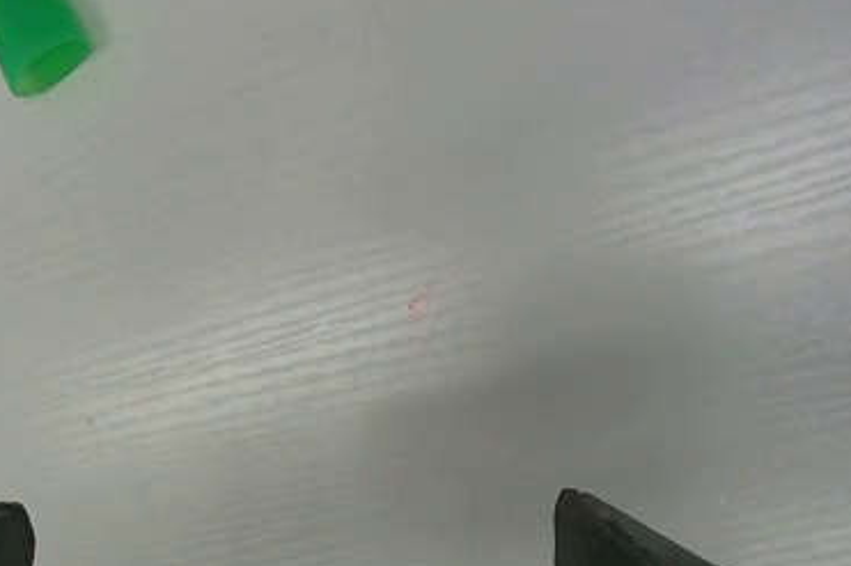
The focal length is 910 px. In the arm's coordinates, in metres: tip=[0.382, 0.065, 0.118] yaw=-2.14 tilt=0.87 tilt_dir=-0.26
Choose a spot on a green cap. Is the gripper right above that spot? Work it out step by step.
Green cap: pixel (33, 28)
Going straight down, the gripper lands at: (419, 455)
Gap right in the picture ~ -0.101 m
Gap up in the picture ~ 0.115 m
Picture right, in the arm's axes = (cos(yaw), sin(yaw)) = (cos(-2.14), sin(-2.14)) = (-0.539, -0.842)
Picture up, in the arm's axes = (-sin(yaw), cos(yaw)) = (0.842, -0.539)
Move = gap right * picture right + gap up * picture up = -0.101 * (-0.539, -0.842) + 0.115 * (0.842, -0.539) = (0.151, 0.023) m
Goal = tip + move = (0.382, 0.065) + (0.151, 0.023) = (0.533, 0.088) m
Length of the move = sqrt(0.151**2 + 0.023**2) = 0.153 m
Lined up (within 0.02 m)? 0.153 >= 0.02, so no
